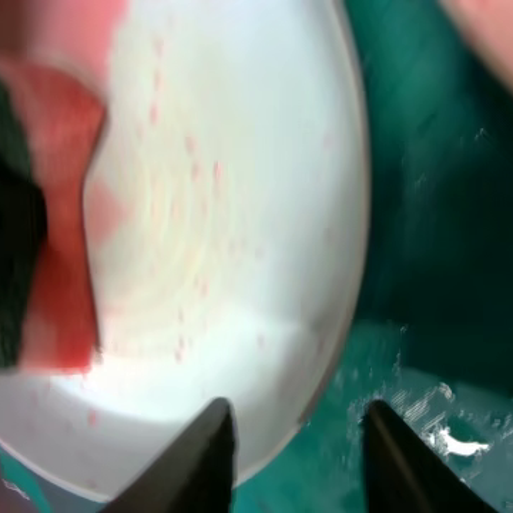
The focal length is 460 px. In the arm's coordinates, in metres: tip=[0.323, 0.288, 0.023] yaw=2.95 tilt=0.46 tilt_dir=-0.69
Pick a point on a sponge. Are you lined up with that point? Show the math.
Sponge: at (10, 321)
Where the gripper would land: (339, 369)
Offset right in the picture ≈ -0.099 m
Offset up in the picture ≈ 0.003 m
Picture right, in the arm's axes = (cos(yaw), sin(yaw)) = (cos(2.95), sin(2.95)) = (-0.982, 0.190)
Picture up, in the arm's axes = (-sin(yaw), cos(yaw)) = (-0.190, -0.982)
Move = offset right * picture right + offset up * picture up = -0.099 * (-0.982, 0.190) + 0.003 * (-0.190, -0.982) = (0.097, -0.022) m
Target = tip + move = (0.323, 0.288) + (0.097, -0.022) = (0.420, 0.266) m
Distance to move = sqrt(0.097^2 + (-0.022)^2) = 0.099 m
Lined up (within 0.02 m)? 0.099 >= 0.02, so no
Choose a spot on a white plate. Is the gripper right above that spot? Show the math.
White plate: at (230, 264)
Where the gripper would land: (339, 369)
Offset right in the picture ≈ -0.031 m
Offset up in the picture ≈ 0.025 m
Picture right, in the arm's axes = (cos(yaw), sin(yaw)) = (cos(2.95), sin(2.95)) = (-0.982, 0.190)
Picture up, in the arm's axes = (-sin(yaw), cos(yaw)) = (-0.190, -0.982)
Move = offset right * picture right + offset up * picture up = -0.031 * (-0.982, 0.190) + 0.025 * (-0.190, -0.982) = (0.026, -0.030) m
Target = tip + move = (0.323, 0.288) + (0.026, -0.030) = (0.349, 0.258) m
Distance to move = sqrt(0.026^2 + (-0.030)^2) = 0.040 m
Lined up (within 0.02 m)? 0.040 >= 0.02, so no
